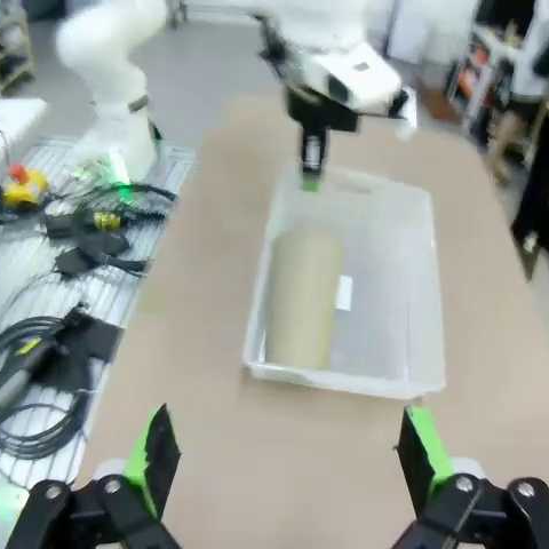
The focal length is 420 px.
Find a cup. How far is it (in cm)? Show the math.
Position in the image: (305, 294)
Edge pixels: (293, 366), (311, 233)
Size in pixels = √((311 - 293)² + (366 - 233)²) = 134 px
Physical size ≈ 14.7 cm
Depth = focal length · physical size / size in pixels = 420 · 14.7 / 134 = 46.1 cm
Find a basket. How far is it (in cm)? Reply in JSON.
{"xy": [332, 375], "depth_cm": 40.4}
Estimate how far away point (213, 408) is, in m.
0.432
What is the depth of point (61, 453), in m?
0.488
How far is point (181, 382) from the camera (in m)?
0.445
